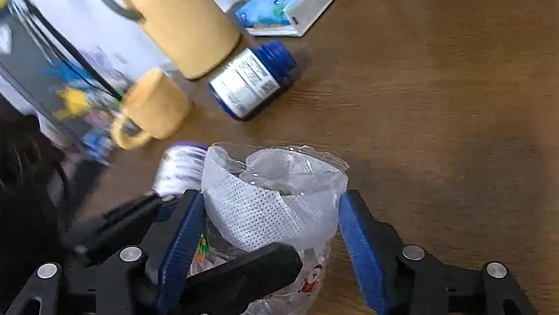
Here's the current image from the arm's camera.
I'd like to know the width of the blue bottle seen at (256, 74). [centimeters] 5.9
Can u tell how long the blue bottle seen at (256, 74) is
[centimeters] 9.7
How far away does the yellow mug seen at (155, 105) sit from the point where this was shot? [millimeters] 437
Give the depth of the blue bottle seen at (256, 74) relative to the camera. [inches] 12.5
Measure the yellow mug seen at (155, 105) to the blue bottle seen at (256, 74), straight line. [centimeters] 20.3
